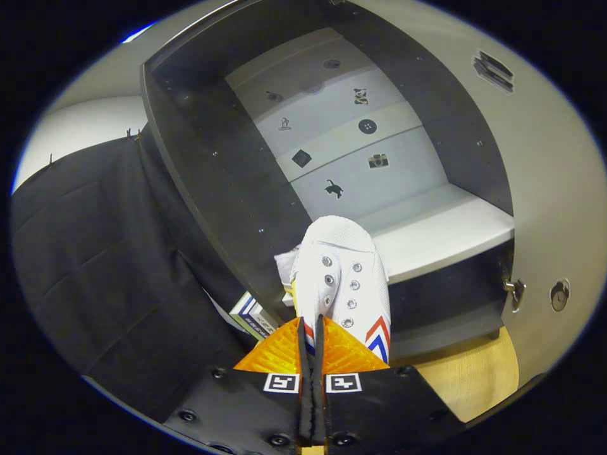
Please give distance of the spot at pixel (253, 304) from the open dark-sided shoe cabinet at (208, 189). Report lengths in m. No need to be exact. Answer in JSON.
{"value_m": 0.30}
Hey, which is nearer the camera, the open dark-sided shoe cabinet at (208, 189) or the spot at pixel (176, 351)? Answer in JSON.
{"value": "open dark-sided shoe cabinet at (208, 189)"}
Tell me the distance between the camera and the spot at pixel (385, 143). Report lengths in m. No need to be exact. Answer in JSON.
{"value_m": 0.39}
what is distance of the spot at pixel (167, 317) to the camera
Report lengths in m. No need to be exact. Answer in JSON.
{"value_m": 0.64}
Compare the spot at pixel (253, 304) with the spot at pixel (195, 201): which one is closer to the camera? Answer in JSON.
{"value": "spot at pixel (195, 201)"}
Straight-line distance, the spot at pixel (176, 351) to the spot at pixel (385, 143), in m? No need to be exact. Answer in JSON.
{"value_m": 1.09}
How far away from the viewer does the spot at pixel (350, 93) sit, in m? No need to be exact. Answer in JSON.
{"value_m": 0.37}
